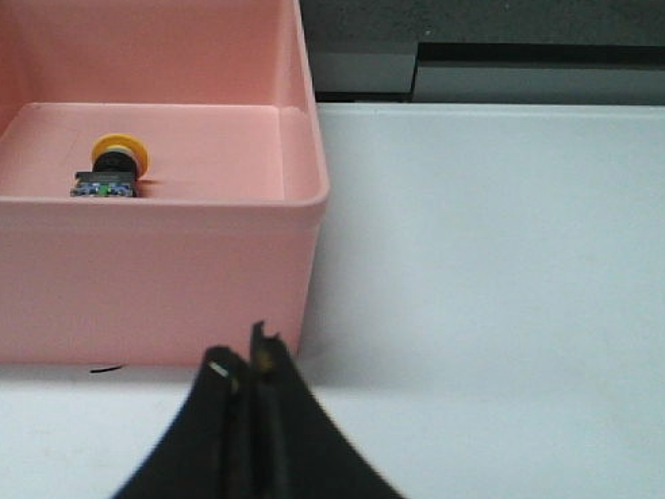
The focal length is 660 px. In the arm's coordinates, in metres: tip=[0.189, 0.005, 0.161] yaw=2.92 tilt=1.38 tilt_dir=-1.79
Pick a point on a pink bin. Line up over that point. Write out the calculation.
Pink bin: at (65, 284)
Going straight down, the gripper lands: below the picture
Gap right in the picture: about -0.080 m
Gap up in the picture: about 0.149 m
Picture right, in the arm's axes = (cos(yaw), sin(yaw)) = (cos(2.92), sin(2.92)) = (-0.976, 0.220)
Picture up, in the arm's axes = (-sin(yaw), cos(yaw)) = (-0.220, -0.976)
Move = gap right * picture right + gap up * picture up = -0.080 * (-0.976, 0.220) + 0.149 * (-0.220, -0.976) = (0.045, -0.163) m
New position = tip + move = (0.189, 0.005) + (0.045, -0.163) = (0.234, -0.158) m
Distance to move = sqrt(0.045^2 + (-0.163)^2) = 0.169 m
Lined up before moving (within 0.02 m)? 0.169 >= 0.02, so no
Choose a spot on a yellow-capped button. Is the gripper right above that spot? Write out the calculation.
Yellow-capped button: at (115, 165)
Going straight down, the gripper lands: below the picture
Gap right in the picture: about -0.083 m
Gap up in the picture: about 0.295 m
Picture right, in the arm's axes = (cos(yaw), sin(yaw)) = (cos(2.92), sin(2.92)) = (-0.976, 0.220)
Picture up, in the arm's axes = (-sin(yaw), cos(yaw)) = (-0.220, -0.976)
Move = gap right * picture right + gap up * picture up = -0.083 * (-0.976, 0.220) + 0.295 * (-0.220, -0.976) = (0.016, -0.306) m
New position = tip + move = (0.189, 0.005) + (0.016, -0.306) = (0.205, -0.301) m
Distance to move = sqrt(0.016^2 + (-0.306)^2) = 0.306 m
Lined up (within 0.02 m)? 0.306 >= 0.02, so no
